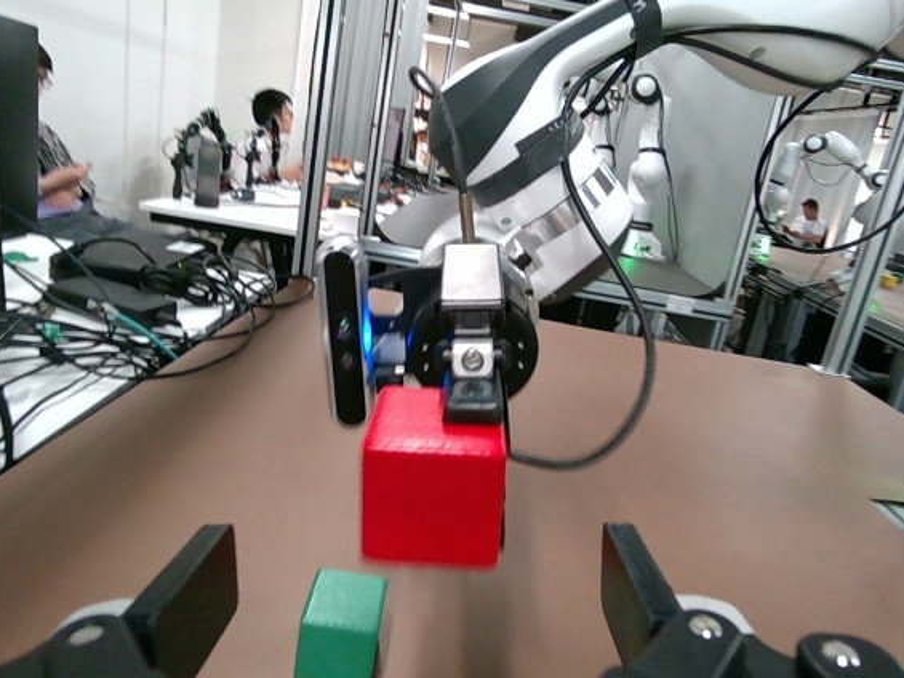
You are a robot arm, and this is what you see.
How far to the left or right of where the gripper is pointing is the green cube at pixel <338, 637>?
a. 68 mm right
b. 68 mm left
b

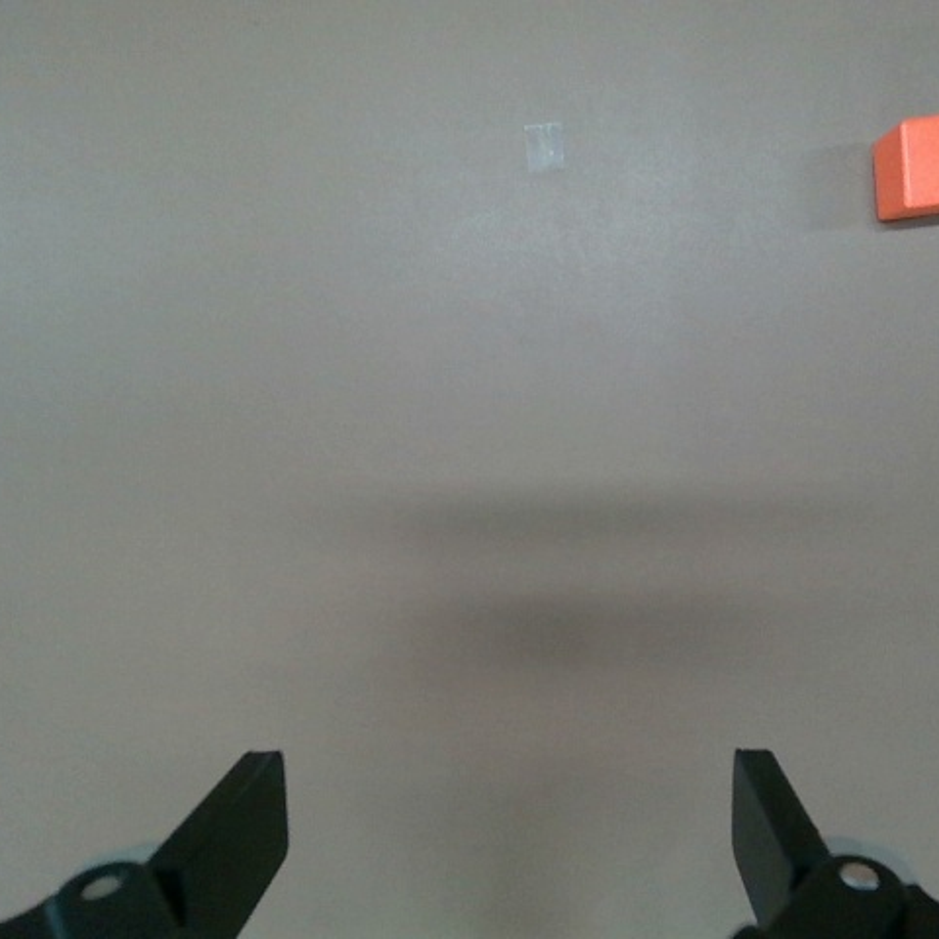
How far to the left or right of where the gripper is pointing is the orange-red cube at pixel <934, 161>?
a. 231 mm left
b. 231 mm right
b

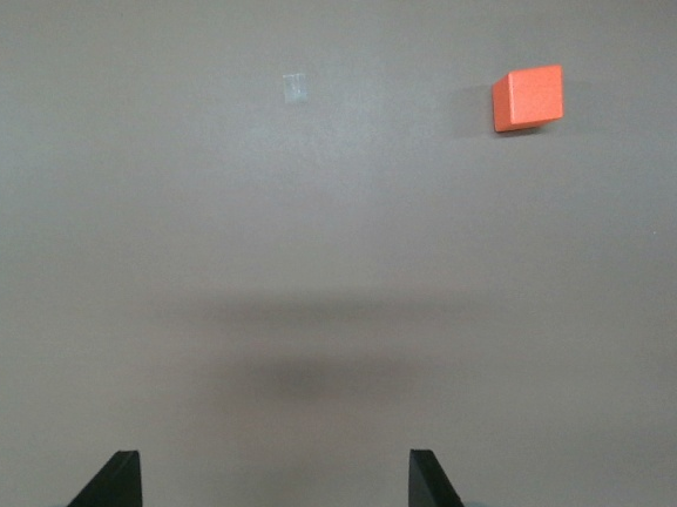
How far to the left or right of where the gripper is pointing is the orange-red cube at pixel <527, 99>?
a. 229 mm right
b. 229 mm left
a

